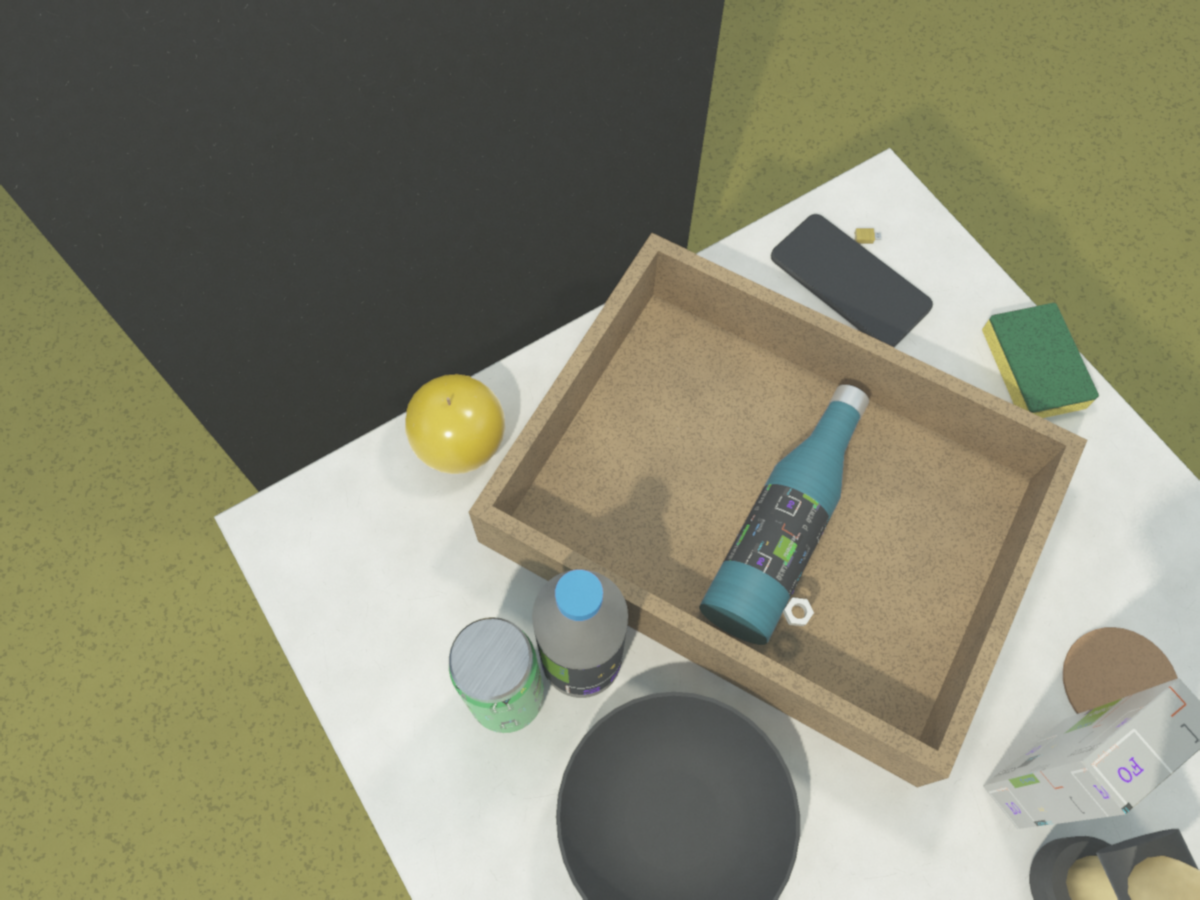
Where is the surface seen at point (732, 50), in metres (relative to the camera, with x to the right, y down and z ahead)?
(0.286, -0.863, 2.195)

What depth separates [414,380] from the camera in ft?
4.854

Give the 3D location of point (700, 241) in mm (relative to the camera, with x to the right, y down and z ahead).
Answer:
(198, -410, 1999)

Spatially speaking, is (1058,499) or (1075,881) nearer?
(1075,881)

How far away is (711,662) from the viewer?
789 millimetres

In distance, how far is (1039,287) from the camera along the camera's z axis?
1.964 m

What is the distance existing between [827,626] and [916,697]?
0.286ft

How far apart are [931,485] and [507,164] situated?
2.044 feet

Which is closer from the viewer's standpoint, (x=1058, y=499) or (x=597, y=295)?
(x=1058, y=499)

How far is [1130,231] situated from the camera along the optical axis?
2.017 metres

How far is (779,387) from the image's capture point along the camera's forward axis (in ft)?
3.004

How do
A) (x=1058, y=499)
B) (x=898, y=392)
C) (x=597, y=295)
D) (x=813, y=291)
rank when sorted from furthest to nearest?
1. (x=597, y=295)
2. (x=813, y=291)
3. (x=898, y=392)
4. (x=1058, y=499)

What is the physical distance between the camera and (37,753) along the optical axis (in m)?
1.605

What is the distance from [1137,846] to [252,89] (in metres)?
0.898

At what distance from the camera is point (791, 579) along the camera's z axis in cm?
79.5

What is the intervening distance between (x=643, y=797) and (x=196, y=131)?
2.253ft

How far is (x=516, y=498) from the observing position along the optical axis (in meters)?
0.851
